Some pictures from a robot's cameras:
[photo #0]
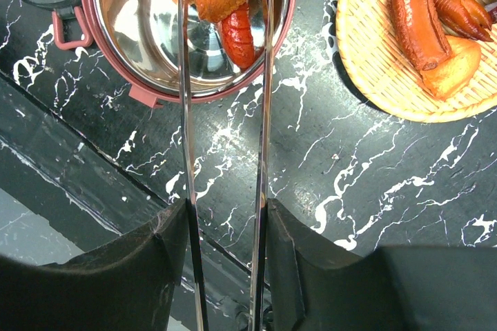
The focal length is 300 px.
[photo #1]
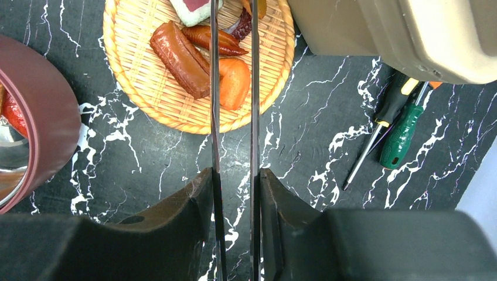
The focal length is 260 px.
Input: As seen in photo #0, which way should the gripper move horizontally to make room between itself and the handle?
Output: Right.
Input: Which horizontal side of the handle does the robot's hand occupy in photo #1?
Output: Left.
